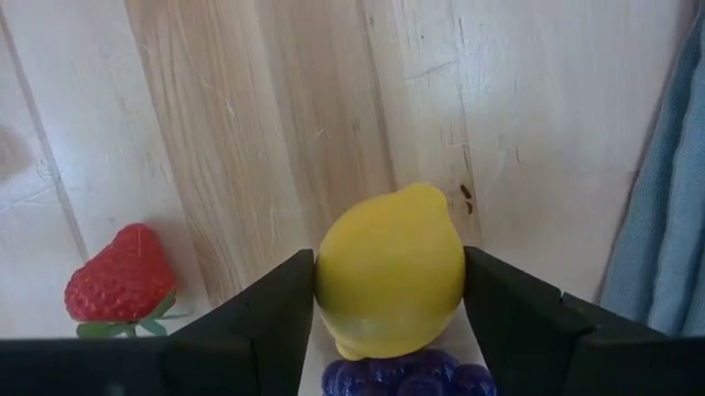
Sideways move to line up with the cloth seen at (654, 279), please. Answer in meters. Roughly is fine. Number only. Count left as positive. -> -0.09
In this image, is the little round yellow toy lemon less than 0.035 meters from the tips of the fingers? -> yes
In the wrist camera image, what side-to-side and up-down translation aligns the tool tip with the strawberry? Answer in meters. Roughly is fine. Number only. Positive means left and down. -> 0.08, 0.01
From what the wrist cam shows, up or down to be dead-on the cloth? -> down
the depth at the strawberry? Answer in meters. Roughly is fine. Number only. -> 0.11
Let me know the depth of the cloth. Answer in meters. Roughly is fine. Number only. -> 0.12
